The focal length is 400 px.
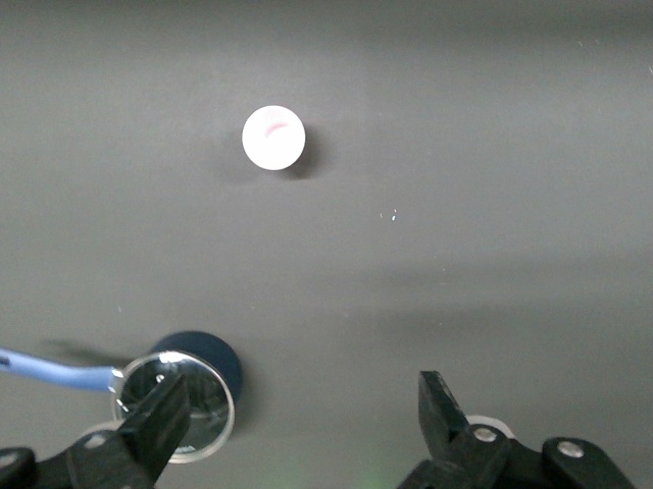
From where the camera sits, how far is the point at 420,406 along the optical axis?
14.9cm

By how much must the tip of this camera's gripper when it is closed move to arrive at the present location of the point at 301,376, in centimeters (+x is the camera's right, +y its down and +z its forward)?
(-3.5, 14.4, 47.3)

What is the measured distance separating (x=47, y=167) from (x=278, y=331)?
0.418 m

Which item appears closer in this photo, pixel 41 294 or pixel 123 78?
pixel 123 78

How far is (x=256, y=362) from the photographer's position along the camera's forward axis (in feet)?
2.078

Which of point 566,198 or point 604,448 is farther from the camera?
point 604,448

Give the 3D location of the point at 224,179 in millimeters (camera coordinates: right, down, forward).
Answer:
(-152, -101, 575)

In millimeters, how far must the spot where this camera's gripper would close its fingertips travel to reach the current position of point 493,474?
88

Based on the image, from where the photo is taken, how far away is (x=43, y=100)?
555 millimetres

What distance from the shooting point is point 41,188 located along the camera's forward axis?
0.580m

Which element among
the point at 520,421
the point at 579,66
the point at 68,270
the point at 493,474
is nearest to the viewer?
the point at 493,474

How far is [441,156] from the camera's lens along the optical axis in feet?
1.846

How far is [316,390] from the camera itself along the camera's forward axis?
64.2 centimetres

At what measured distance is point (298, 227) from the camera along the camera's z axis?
1.929ft

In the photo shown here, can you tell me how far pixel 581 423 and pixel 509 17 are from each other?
635mm

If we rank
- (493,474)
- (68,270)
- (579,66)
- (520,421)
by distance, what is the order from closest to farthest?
(493,474), (579,66), (68,270), (520,421)

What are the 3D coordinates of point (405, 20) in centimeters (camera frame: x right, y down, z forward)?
(10.2, -30.6, 52.6)

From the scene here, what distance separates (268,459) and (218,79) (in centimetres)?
61.1

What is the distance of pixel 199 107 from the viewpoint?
55.4cm

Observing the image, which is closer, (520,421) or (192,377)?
(192,377)

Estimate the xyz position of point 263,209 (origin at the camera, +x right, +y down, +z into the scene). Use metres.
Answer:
(-0.097, -0.058, 0.583)

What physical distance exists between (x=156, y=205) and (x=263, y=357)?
286mm

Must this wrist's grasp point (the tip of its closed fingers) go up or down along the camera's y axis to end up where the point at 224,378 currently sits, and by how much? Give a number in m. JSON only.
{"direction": "down", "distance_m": 0.129}

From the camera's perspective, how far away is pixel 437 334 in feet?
2.032

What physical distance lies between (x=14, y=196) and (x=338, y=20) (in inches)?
21.04

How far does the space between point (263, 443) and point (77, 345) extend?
0.344 metres

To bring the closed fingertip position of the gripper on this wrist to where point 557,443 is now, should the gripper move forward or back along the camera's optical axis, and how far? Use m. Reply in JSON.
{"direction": "back", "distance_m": 0.064}
